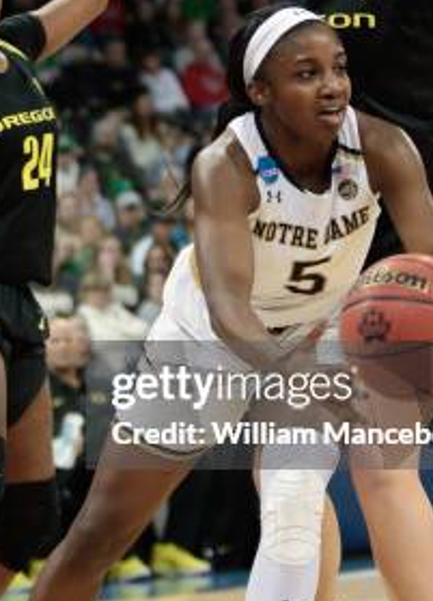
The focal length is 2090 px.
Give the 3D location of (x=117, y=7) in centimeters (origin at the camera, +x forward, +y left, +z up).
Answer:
(1714, 82, 242)

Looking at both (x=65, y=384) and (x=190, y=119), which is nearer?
(x=65, y=384)

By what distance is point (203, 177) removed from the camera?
4.36 metres

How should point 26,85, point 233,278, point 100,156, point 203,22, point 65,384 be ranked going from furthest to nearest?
point 203,22
point 100,156
point 65,384
point 26,85
point 233,278

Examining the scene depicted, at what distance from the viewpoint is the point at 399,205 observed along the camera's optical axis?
4389 millimetres

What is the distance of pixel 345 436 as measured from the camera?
4.42m

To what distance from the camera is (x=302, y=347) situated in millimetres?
4332

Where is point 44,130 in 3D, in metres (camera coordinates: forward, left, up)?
(5.10, 0.42, 0.42)

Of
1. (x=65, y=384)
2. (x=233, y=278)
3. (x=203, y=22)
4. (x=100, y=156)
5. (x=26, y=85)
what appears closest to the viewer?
(x=233, y=278)

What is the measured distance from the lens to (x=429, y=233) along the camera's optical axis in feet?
14.3

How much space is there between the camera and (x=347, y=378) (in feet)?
14.3

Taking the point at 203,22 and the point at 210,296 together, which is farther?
the point at 203,22

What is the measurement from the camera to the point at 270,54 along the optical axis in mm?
4347

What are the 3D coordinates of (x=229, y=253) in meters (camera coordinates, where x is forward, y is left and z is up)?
(4.29, -0.03, 0.10)

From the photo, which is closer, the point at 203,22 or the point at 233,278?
the point at 233,278

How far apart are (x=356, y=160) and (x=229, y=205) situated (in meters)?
0.30

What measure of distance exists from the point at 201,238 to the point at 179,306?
1.08ft

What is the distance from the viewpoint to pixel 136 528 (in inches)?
183

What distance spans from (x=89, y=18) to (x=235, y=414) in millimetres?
1539

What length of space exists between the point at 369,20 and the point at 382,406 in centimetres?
85

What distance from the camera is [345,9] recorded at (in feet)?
15.2

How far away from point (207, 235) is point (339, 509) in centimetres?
630

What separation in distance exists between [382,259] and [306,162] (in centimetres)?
30
